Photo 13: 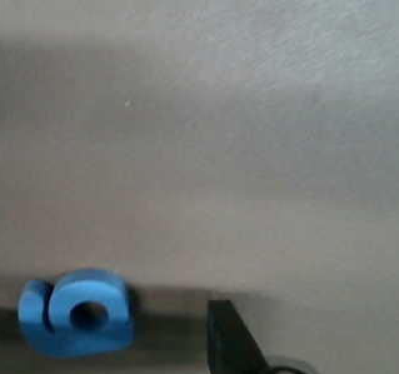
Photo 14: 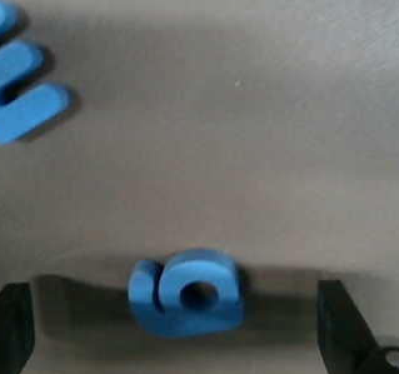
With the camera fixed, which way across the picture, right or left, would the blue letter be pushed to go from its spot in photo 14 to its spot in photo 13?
left
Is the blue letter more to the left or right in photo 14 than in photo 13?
right
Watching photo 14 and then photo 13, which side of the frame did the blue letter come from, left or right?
right
